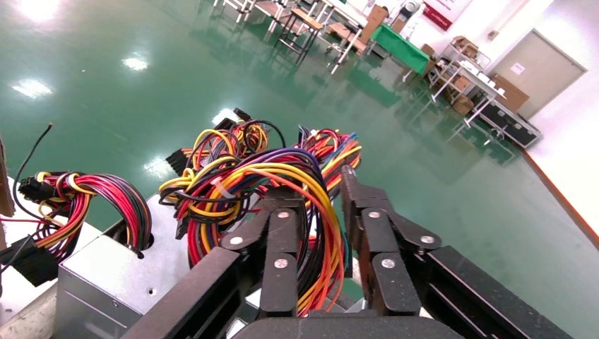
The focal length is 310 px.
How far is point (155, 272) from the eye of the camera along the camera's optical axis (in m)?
0.195

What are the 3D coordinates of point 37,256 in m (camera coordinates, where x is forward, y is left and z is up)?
(0.215, 0.186, -0.059)

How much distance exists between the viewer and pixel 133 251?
0.197m

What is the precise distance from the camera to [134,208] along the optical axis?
0.204 meters

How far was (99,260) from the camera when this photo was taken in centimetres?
18.5

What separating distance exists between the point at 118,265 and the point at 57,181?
0.101 meters

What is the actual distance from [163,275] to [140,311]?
0.024 m

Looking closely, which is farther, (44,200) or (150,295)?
(44,200)

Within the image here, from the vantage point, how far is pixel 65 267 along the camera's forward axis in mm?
176

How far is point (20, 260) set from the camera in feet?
0.688

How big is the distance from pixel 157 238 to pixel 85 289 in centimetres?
4.8

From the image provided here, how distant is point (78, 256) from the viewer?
0.599 ft

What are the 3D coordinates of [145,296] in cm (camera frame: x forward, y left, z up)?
(18.3, 9.3, -7.4)

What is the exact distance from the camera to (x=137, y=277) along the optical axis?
0.617 ft

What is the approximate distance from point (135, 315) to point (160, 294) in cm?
1.6

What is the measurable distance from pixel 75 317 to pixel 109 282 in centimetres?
5.4

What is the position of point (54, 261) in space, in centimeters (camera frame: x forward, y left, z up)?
(22.3, 18.1, -6.5)

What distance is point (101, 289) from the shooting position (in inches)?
6.91

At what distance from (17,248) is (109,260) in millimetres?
81
